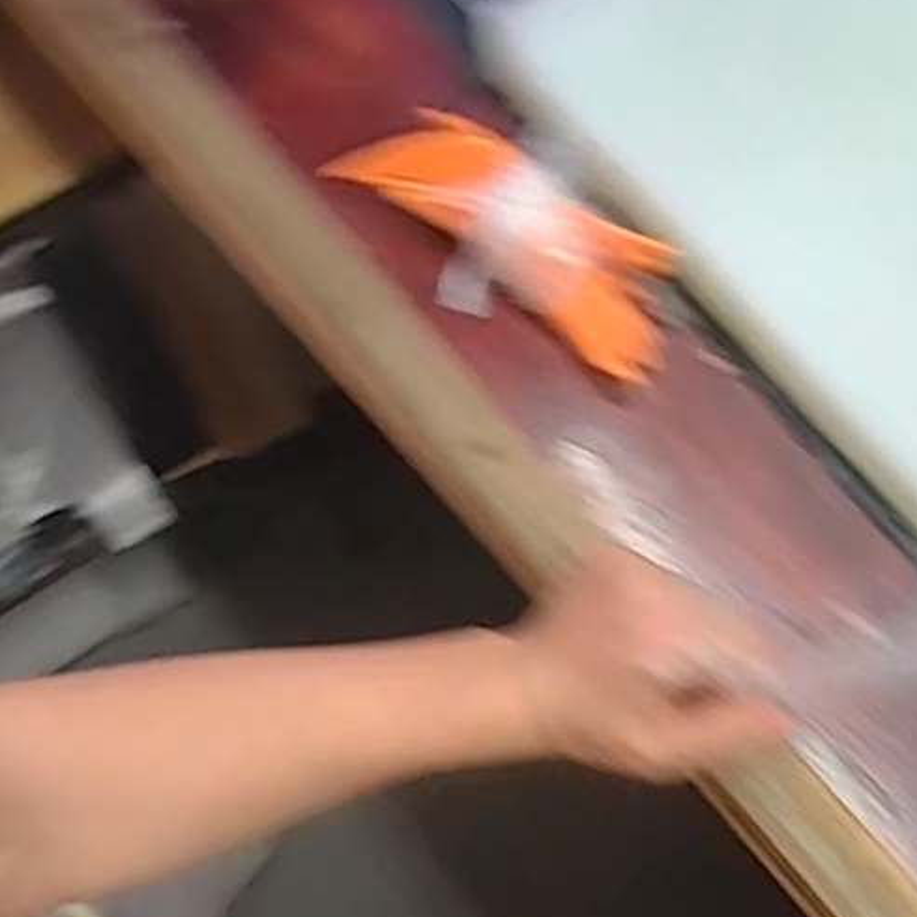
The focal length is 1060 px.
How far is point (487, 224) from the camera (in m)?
0.455
